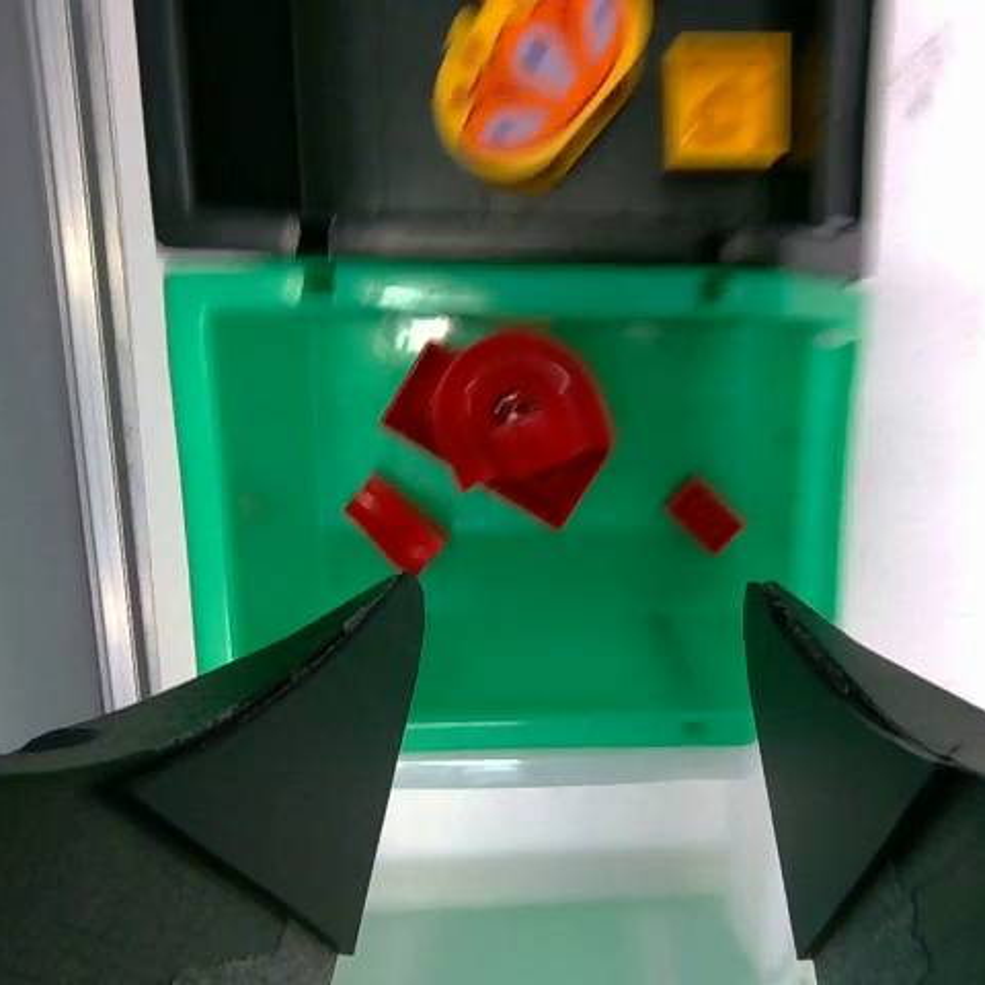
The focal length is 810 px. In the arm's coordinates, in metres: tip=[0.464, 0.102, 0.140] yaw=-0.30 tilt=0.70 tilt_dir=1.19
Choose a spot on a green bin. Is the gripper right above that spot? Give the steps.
Green bin: pixel (821, 511)
Spot straight below the gripper: (573, 496)
Error right in the image ~ 0.073 m
Error up in the image ~ -0.003 m
Image right, in the arm's axes = (cos(yaw), sin(yaw)) = (cos(-0.30), sin(-0.30)) = (0.955, -0.296)
Image up, in the arm's axes = (-sin(yaw), cos(yaw)) = (0.296, 0.955)
Move = error right * image right + error up * image up = 0.073 * (0.955, -0.296) + (-0.003) * (0.296, 0.955) = (0.069, -0.024) m
Goal = tip + move = (0.464, 0.102) + (0.069, -0.024) = (0.533, 0.078) m
Distance to move = sqrt(0.069**2 + (-0.024)**2) = 0.073 m
Lined up (within 0.02 m)? 0.073 >= 0.02, so no
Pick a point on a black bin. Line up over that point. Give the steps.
Black bin: pixel (247, 122)
Spot straight below the gripper: (573, 496)
Error right in the image ~ -0.082 m
Error up in the image ~ 0.099 m
Image right, in the arm's axes = (cos(yaw), sin(yaw)) = (cos(-0.30), sin(-0.30)) = (0.955, -0.296)
Image up, in the arm's axes = (-sin(yaw), cos(yaw)) = (0.296, 0.955)
Move = error right * image right + error up * image up = -0.082 * (0.955, -0.296) + 0.099 * (0.296, 0.955) = (-0.049, 0.119) m
Goal = tip + move = (0.464, 0.102) + (-0.049, 0.119) = (0.415, 0.221) m
Distance to move = sqrt((-0.049)**2 + 0.119**2) = 0.129 m
Lined up to begin with (within 0.02 m)? 0.129 >= 0.02, so no
